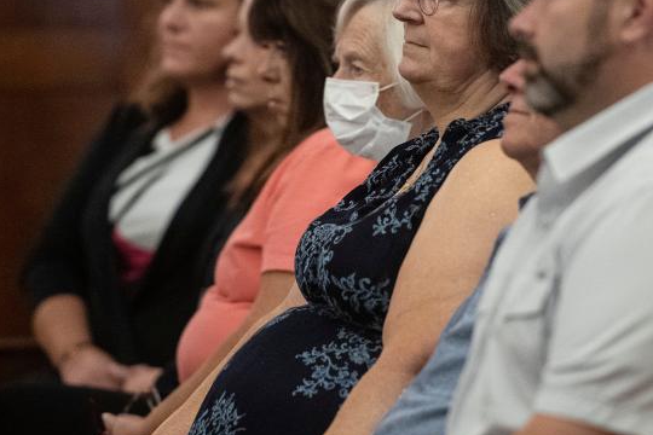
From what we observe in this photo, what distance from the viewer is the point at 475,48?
5089mm

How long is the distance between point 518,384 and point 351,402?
1.10m

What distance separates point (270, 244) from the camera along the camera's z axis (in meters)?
6.13

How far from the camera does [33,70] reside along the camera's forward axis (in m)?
11.0

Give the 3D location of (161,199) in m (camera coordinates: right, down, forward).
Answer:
(-0.40, -0.04, 8.20)

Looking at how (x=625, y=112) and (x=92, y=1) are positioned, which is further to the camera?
(x=92, y=1)

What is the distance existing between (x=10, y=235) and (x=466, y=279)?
6.62 meters

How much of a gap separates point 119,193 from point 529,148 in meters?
4.35

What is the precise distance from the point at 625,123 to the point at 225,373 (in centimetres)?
173

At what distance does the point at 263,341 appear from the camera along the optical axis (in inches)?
208

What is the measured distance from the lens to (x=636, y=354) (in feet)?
10.7

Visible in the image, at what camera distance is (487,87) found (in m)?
5.14

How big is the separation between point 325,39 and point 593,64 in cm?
294

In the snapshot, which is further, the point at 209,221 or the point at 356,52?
the point at 209,221

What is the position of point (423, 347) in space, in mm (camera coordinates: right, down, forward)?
(129, 173, 4543)

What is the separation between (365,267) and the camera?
16.2ft

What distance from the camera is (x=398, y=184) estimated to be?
5.42 metres

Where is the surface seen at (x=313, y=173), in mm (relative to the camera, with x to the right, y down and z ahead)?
(-23, -80, 6184)

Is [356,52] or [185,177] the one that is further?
[185,177]

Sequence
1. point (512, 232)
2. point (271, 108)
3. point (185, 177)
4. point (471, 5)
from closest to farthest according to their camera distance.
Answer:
point (512, 232)
point (471, 5)
point (271, 108)
point (185, 177)

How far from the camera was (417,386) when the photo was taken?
4340 mm

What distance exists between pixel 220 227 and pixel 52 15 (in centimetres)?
377

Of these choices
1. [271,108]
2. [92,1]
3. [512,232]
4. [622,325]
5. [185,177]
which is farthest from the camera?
[92,1]
